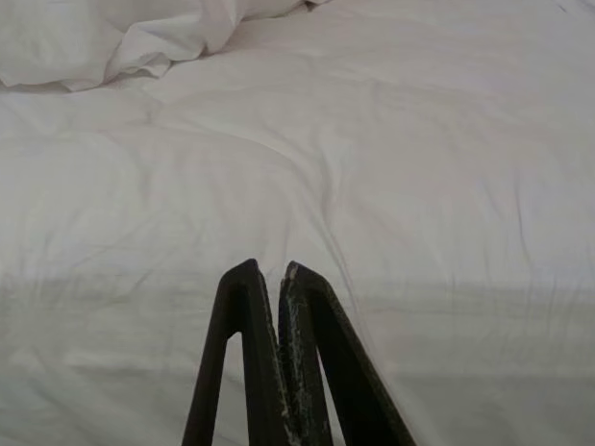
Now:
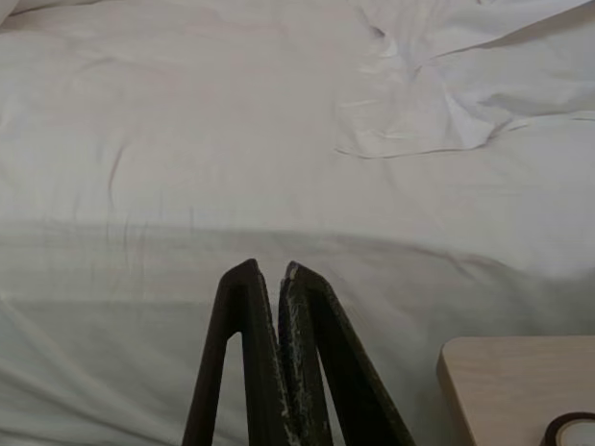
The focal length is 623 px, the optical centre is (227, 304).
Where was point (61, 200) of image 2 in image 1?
[465, 258]
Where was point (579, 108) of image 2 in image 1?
out of view
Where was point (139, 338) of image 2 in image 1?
[534, 415]
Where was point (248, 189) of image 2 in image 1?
out of view
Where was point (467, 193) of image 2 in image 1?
out of view
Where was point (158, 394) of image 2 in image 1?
out of view
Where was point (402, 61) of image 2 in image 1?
out of view
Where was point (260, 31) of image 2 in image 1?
[518, 49]
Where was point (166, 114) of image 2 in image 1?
[526, 152]
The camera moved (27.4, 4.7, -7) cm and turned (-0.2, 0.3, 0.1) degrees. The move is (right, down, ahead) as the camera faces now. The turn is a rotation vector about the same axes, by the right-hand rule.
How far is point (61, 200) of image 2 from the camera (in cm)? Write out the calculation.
In image 1: (465, 258)
Lens distortion: small
With the camera's turn undone = (465, 258) rotated by (0.2, -0.3, -0.1) degrees = (461, 255)
Shift in x = 461 - 61 = 400 px
Pixels from centre = 461 - 227 = 234 px
Depth = (focal length * move right - pixels from centre * move ahead) / shift = (623 * 27.4 - 234 * (-7)) / 400 = (17070.2 - (-1638)) / 400 = 18708.2 / 400 = 46.8 cm
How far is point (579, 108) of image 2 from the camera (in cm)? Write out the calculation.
In image 1: out of view, so can't triangulate
Depth by eye ≈ 49.1 cm
